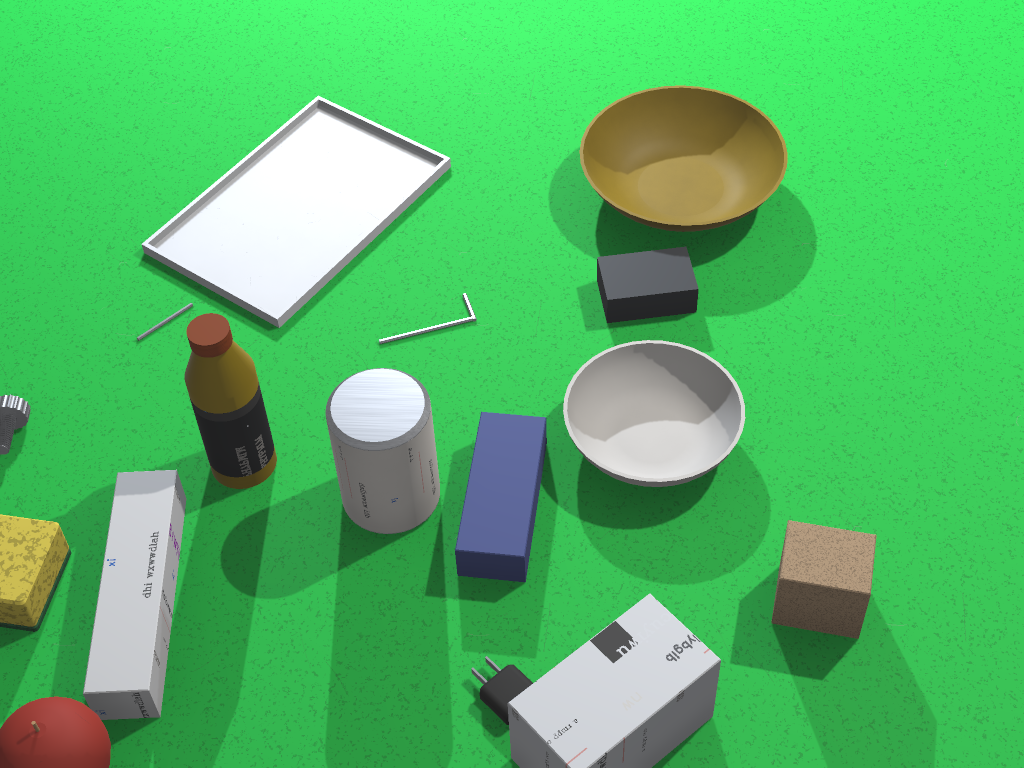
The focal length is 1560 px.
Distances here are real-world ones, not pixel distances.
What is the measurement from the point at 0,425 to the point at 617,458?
0.48m

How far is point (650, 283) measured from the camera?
1.27 meters

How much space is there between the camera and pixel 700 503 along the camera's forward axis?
1163 mm

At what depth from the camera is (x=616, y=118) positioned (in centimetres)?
139.3

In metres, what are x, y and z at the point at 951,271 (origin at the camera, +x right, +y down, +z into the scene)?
(0.368, -0.094, 1.306)

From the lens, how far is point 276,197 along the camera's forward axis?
1.38 metres

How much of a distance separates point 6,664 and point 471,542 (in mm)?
337

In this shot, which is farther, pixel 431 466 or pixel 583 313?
pixel 583 313

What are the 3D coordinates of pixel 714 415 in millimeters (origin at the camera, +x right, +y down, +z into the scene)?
(156, 24, 1201)

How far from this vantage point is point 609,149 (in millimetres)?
1386

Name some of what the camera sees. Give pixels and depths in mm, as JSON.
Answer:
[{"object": "bowl", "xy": [683, 157], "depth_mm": 1400}, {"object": "can", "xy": [384, 449], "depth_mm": 1071}]

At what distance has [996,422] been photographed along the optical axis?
1.20m

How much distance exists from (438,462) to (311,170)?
1.154ft

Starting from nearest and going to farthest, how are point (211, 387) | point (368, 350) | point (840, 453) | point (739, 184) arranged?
point (211, 387) < point (840, 453) < point (368, 350) < point (739, 184)

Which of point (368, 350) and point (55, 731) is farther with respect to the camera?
point (368, 350)

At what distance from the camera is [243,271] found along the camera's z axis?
52.24 inches

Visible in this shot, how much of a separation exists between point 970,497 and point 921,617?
0.378 feet

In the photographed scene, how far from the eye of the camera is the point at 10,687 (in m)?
1.08
